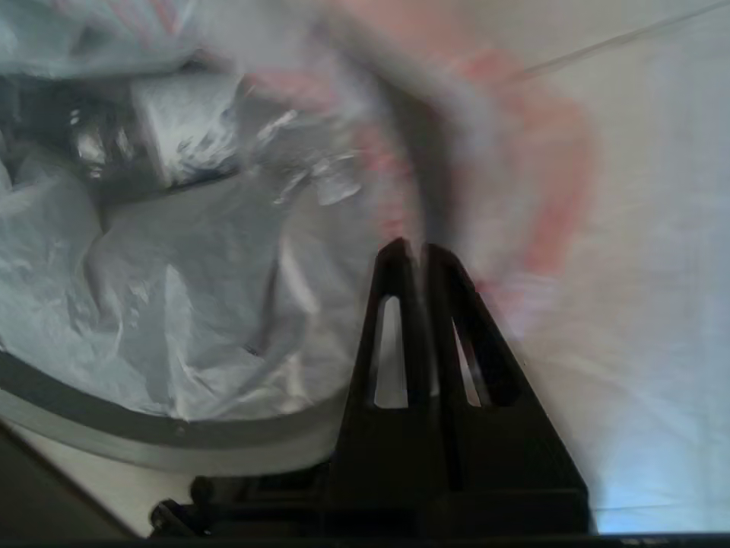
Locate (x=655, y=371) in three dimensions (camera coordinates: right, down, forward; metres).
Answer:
(0.315, 0.106, 0.523)

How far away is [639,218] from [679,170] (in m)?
0.05

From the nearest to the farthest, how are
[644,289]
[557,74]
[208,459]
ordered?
[208,459], [557,74], [644,289]

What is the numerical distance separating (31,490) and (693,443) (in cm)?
95.9

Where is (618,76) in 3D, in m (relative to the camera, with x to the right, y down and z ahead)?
(0.192, -0.150, 0.366)

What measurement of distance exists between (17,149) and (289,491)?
372 millimetres

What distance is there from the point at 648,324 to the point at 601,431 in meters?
0.17

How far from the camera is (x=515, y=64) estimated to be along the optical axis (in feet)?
1.23

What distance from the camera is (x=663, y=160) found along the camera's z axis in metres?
0.40

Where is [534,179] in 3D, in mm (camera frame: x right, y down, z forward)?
(148, -83, 427)

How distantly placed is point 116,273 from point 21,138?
0.07 metres

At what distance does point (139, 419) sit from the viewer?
0.763 feet

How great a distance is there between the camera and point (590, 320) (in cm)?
50.0

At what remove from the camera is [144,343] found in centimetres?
23.4

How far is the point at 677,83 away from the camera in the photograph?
0.36 m

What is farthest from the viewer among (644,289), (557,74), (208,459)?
(644,289)

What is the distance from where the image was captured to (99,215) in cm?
23.9

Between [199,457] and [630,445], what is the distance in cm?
56.0

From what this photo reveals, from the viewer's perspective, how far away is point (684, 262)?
445 mm

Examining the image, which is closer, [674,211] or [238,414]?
[238,414]

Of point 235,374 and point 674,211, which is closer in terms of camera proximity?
point 235,374

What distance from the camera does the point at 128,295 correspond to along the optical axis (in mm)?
235

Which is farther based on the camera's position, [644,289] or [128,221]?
[644,289]
